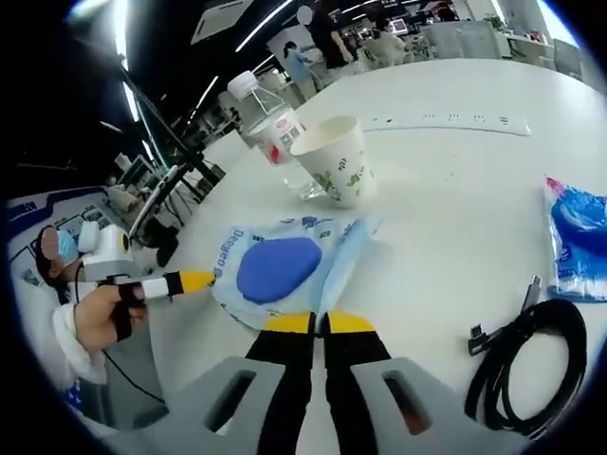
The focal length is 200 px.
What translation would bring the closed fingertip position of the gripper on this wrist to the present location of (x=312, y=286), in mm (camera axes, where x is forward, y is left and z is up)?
(31, 13, 1)

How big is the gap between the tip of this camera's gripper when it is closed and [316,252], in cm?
5.7

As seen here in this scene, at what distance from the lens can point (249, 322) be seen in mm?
163

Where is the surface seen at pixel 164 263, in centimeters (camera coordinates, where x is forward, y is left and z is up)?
(42.8, 41.1, -11.6)

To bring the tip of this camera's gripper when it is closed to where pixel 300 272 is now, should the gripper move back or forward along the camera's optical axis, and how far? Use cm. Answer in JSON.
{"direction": "forward", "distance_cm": 4.1}

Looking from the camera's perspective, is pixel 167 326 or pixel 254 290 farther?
pixel 167 326

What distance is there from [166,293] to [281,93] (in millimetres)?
4710

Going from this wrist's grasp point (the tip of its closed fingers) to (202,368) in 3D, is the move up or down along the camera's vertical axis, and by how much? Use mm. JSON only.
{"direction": "down", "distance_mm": 119}

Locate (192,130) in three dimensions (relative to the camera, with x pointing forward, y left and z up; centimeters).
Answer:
(421.1, 325.7, 241.7)

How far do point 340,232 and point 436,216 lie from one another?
8.9 centimetres

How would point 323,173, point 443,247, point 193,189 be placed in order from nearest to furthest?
point 443,247, point 323,173, point 193,189

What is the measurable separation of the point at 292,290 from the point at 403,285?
0.298 feet

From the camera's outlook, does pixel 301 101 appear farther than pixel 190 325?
Yes

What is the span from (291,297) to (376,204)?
0.399 feet

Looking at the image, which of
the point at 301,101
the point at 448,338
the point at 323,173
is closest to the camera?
the point at 448,338

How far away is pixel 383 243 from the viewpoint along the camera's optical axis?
0.164 meters

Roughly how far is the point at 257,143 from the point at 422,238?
19.5 centimetres

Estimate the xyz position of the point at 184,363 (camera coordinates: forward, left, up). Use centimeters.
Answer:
(17.5, 17.6, -19.3)

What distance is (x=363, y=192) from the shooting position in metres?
0.197

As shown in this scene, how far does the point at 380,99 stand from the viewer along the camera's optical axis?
15.34 inches

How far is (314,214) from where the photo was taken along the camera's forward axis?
236 millimetres

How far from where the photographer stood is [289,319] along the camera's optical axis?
0.310ft

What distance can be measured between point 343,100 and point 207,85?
521.6 cm

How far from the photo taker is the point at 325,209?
23.1 centimetres

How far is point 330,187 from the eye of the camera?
0.191 m

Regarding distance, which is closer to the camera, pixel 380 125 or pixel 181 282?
pixel 181 282

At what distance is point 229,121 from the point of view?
4.474 metres
